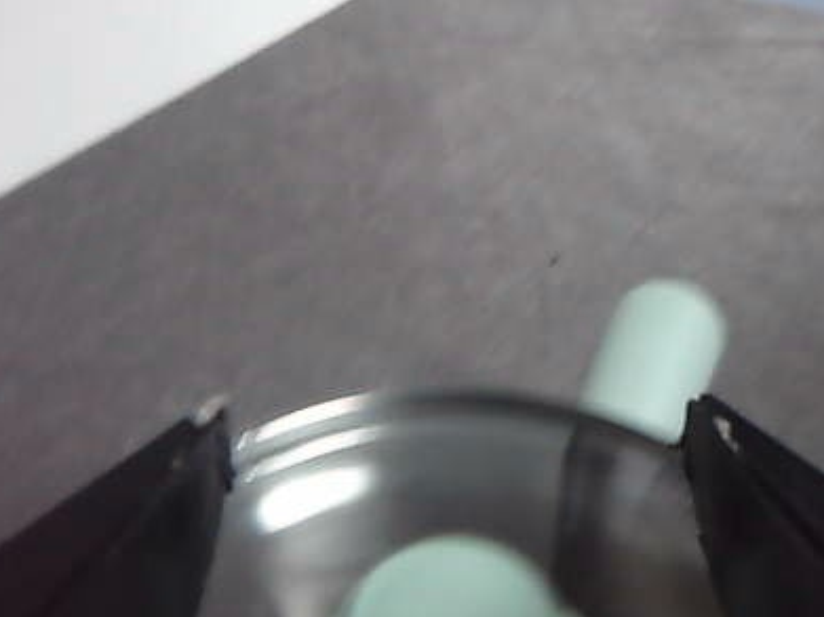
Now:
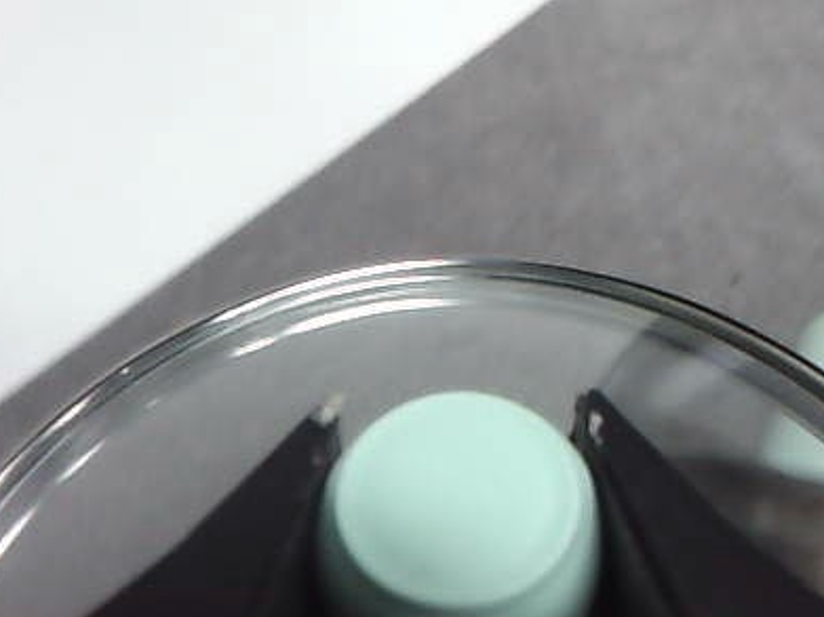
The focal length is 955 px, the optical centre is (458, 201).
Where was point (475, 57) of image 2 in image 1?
[303, 28]
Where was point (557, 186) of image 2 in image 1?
[380, 161]
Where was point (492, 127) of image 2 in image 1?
[315, 99]
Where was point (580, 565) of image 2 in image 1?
moved
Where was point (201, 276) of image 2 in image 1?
out of view
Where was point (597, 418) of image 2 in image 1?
on the gripper
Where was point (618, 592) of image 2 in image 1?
on the gripper
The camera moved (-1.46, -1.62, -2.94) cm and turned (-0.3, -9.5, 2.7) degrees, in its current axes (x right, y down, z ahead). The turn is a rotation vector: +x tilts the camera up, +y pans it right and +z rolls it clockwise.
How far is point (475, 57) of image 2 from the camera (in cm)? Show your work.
Same point in image 1: (303, 28)
Lens distortion: small
With the camera's turn undone = (303, 28) rotated by (0.3, 9.5, -2.7) degrees = (455, 29)
Shift in y = 29 - 57 = -28 px
Pixels from centre = 29 - 201 = -172 px
Depth = (focal length × move down - pixels from centre × move ahead) / shift = (955 × (-1.62) - (-172) × (-2.94)) / (-28) = (-1547.1 - 505.68) / (-28) = -2052.78 / (-28) = 73.3 cm
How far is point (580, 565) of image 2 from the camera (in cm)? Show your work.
Same point in image 1: it moved, so can't triangulate
Depth by eye ≈ 9.4 cm
